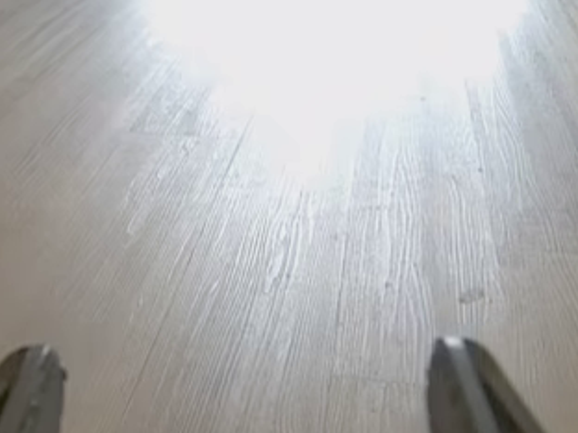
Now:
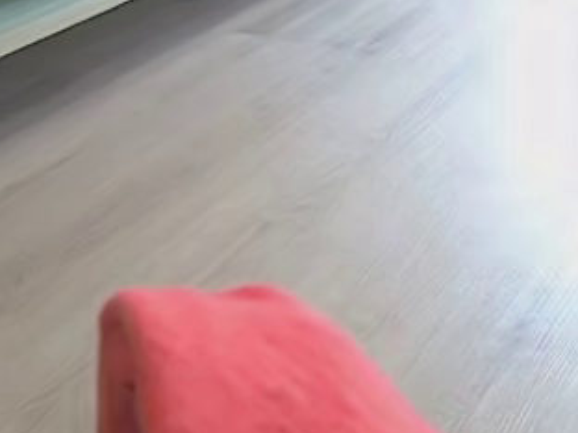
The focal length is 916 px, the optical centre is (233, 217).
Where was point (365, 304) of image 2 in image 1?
out of view
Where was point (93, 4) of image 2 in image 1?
out of view
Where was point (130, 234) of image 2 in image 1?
out of view
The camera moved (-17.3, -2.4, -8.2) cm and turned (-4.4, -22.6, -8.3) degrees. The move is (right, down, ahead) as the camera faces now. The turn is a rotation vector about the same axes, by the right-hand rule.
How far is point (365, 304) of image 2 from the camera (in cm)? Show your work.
In image 1: out of view, so can't triangulate
Depth by eye ≈ 100.5 cm
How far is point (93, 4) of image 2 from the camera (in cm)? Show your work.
In image 1: out of view, so can't triangulate
Depth by eye ≈ 146.2 cm
